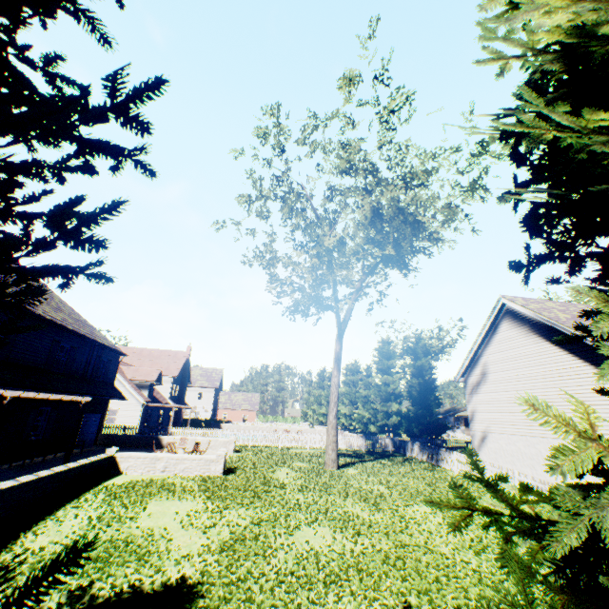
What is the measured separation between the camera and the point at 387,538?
8.87 meters

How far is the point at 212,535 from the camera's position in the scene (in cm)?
854

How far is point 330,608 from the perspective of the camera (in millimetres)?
6047

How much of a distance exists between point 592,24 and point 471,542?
11.6 m

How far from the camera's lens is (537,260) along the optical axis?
8.25ft

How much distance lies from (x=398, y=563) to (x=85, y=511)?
30.6 feet

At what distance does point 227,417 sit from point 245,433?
53.5 metres

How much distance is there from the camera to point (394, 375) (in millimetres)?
40312

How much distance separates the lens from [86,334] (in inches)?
771

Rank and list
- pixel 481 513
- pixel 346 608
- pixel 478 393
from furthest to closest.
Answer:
pixel 478 393 > pixel 346 608 > pixel 481 513

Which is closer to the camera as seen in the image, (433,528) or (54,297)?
(433,528)

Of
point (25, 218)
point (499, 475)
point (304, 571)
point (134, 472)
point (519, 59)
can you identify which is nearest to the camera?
point (25, 218)

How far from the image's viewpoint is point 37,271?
128 cm

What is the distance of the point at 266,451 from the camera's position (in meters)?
24.5

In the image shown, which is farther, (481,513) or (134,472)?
(134,472)

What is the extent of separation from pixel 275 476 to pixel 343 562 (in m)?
8.61

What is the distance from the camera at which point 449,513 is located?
36.2 feet

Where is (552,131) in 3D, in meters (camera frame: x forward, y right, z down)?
(1.73, 1.40, -0.98)

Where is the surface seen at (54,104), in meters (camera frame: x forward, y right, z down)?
(1.23, -1.01, -0.81)

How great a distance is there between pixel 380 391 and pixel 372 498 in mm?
28742

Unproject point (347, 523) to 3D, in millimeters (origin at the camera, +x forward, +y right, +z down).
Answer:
(9617, 1367, 6927)

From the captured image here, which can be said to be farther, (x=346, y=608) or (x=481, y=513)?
(x=346, y=608)

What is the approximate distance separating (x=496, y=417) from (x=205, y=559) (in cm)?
1792
